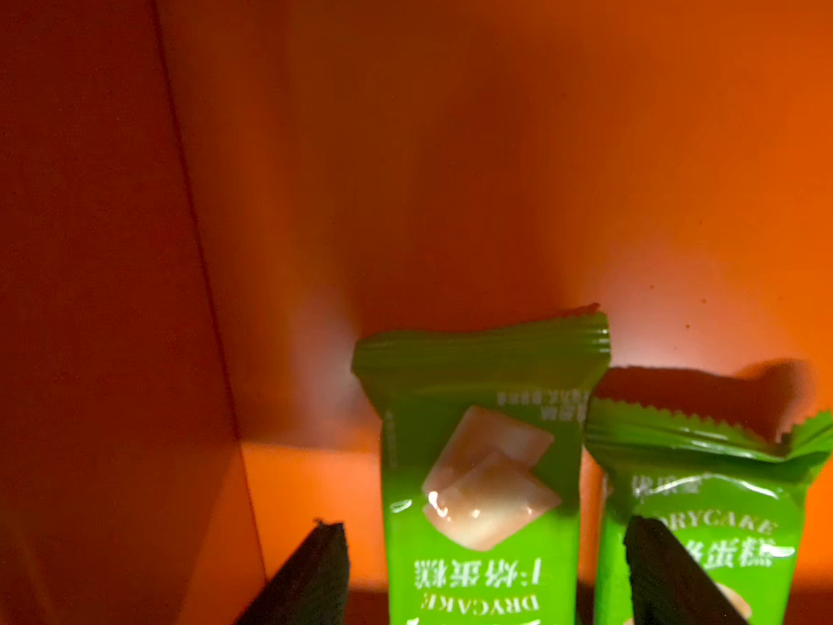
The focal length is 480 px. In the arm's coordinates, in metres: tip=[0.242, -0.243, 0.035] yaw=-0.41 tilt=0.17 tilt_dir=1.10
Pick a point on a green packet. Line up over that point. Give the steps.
Green packet: at (476, 397)
Where the gripper would land: (488, 511)
Offset right in the picture ≈ -0.003 m
Offset up in the picture ≈ 0.025 m
Picture right, in the arm's axes = (cos(yaw), sin(yaw)) = (cos(-0.41), sin(-0.41)) = (0.917, -0.399)
Picture up, in the arm's axes = (-sin(yaw), cos(yaw)) = (0.399, 0.917)
Move = offset right × picture right + offset up × picture up = -0.003 × (0.917, -0.399) + 0.025 × (0.399, 0.917) = (0.007, 0.024) m
New position = tip + move = (0.242, -0.243) + (0.007, 0.024) = (0.249, -0.219) m
Length of the move = √(0.007² + 0.024²) = 0.025 m
Already lined up (within 0.02 m)? 0.025 ≥ 0.02, so no
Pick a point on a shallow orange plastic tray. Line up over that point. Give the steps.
Shallow orange plastic tray: at (226, 114)
Where the gripper would land: (488, 511)
Offset right in the picture ≈ -0.052 m
Offset up in the picture ≈ 0.078 m
Picture right, in the arm's axes = (cos(yaw), sin(yaw)) = (cos(-0.41), sin(-0.41)) = (0.917, -0.399)
Picture up, in the arm's axes = (-sin(yaw), cos(yaw)) = (0.399, 0.917)
Move = offset right × picture right + offset up × picture up = -0.052 × (0.917, -0.399) + 0.078 × (0.399, 0.917) = (-0.017, 0.092) m
New position = tip + move = (0.242, -0.243) + (-0.017, 0.092) = (0.225, -0.151) m
Length of the move = √((-0.017)² + 0.092²) = 0.094 m
Already lined up (within 0.02 m)? 0.094 ≥ 0.02, so no
